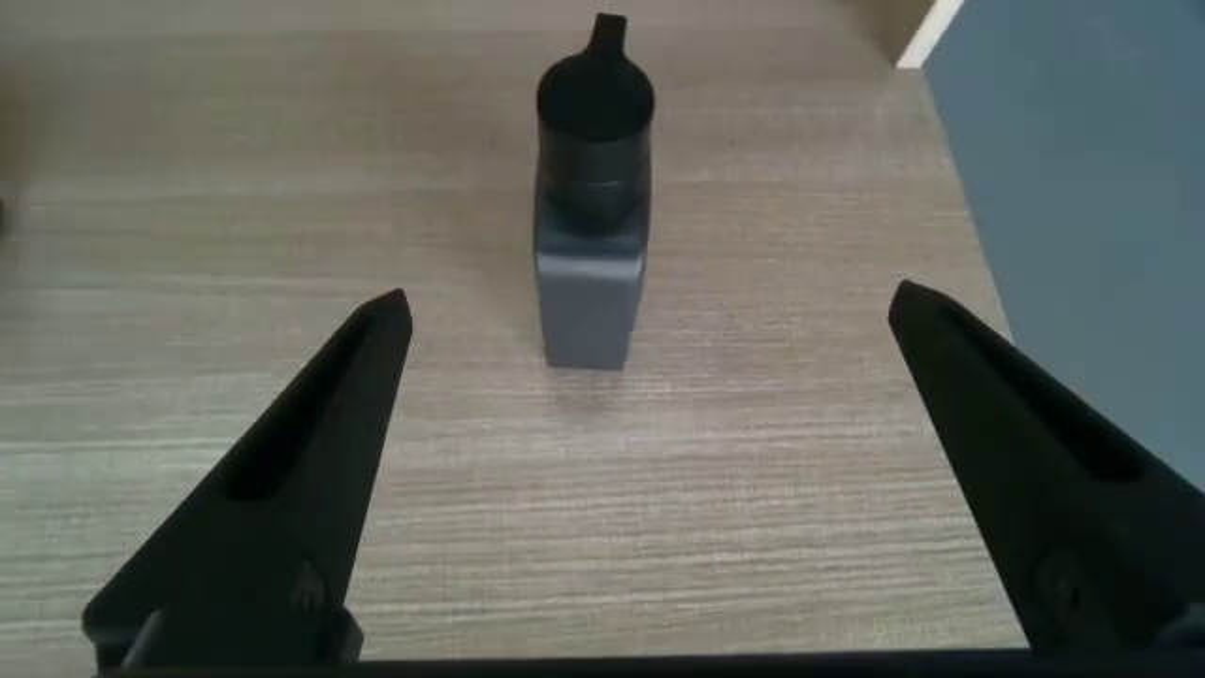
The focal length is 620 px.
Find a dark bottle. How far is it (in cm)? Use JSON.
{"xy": [595, 87], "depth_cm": 15.9}
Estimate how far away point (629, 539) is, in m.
0.24
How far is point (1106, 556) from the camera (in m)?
0.07
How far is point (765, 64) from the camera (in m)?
0.34
